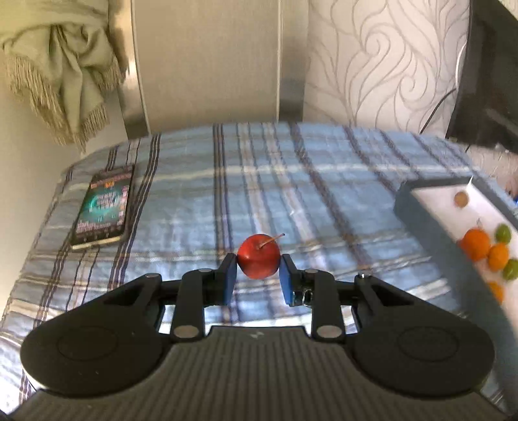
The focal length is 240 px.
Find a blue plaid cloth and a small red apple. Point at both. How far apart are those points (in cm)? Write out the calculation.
Blue plaid cloth: pixel (209, 187), depth ≈ 30.2 cm
Small red apple: pixel (258, 253), depth ≈ 14.4 cm
Offset across the image ≈ 7.9 cm
Depth offset = 30.2 - 14.4 = 15.8 cm
Straight-line distance = √(offset across the image² + depth offset²) = √(7.9² + 15.8²) = 17.7 cm
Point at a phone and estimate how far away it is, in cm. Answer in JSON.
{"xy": [101, 218], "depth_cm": 24.4}
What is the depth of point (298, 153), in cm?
36.7
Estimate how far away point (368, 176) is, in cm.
32.7
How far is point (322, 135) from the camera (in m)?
0.40
